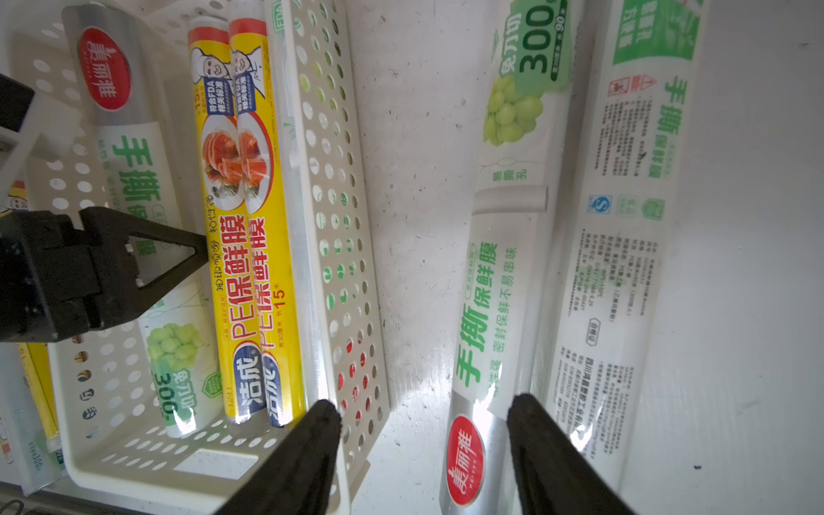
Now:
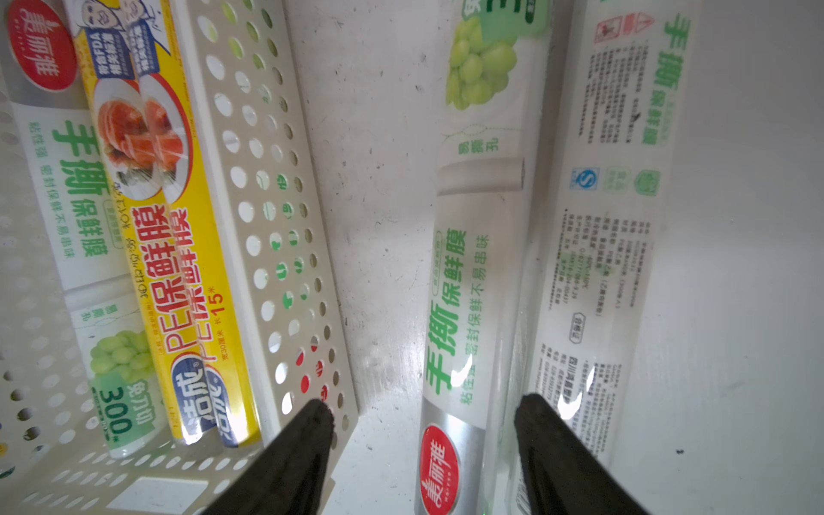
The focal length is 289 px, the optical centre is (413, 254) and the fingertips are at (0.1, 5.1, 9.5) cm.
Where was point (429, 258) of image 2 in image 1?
[461, 269]
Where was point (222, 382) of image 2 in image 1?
[277, 367]
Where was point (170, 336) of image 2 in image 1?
[236, 325]
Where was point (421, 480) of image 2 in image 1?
[448, 469]
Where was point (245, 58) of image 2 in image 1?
[325, 102]
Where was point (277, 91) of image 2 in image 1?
[343, 126]
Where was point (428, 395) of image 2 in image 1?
[457, 388]
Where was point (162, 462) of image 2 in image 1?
[217, 438]
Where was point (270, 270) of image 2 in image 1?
[333, 269]
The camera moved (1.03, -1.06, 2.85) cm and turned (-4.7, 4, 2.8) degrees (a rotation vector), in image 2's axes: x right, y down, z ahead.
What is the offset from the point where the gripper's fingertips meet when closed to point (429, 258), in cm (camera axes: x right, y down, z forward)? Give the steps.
In image 1: (461, 269)
Lens distortion: small
Without the rotation = (461, 269) rotated by (4.7, -4, -2.8) degrees = (441, 243)
Disparity in y = 243 - 258 = -15 px
Pixels from centre = 243 - 254 = -11 px
Depth = (focal length * move down - pixels from centre * move ahead) / disparity = (289 * (-1.06) - (-11) * 2.85) / (-15) = (-306.34 - (-31.35)) / (-15) = -274.99 / (-15) = 18.3 cm
Right of the camera = (x - centre x) * depth / focal length = (429 - 413) * 18.3 / 289 = 1.0 cm
Down from the camera = (y - centre y) * depth / focal length = (258 - 254) * 18.3 / 289 = 0.3 cm
Offset = (right, down, depth) - fingertips = (1.0, 0.3, 18.3) - (0.1, 5.1, 9.5) = (0.9, -4.8, 8.8) cm
Would closing now pinch that exact spot? no
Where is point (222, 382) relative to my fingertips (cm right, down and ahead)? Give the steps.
In image 1: (277, 367)
Lens distortion: small
Without the rotation = (277, 367) rotated by (4.7, -4, -2.8) degrees = (261, 351)
Disparity in x = 261 - 222 = 39 px
Pixels from centre = 261 - 413 = -152 px
Depth = (focal length * move right - pixels from centre * move ahead) / disparity = (289 * 1.03 - (-152) * 2.85) / 39 = (297.67 - (-433.2)) / 39 = 730.87 / 39 = 18.7 cm
Right of the camera ~ -12.4 cm
Down from the camera ~ 7.8 cm
Offset = (right, down, depth) - fingertips = (-12.4, 7.8, 18.7) - (0.1, 5.1, 9.5) = (-12.5, 2.7, 9.2) cm
Would closing now pinch that exact spot? no
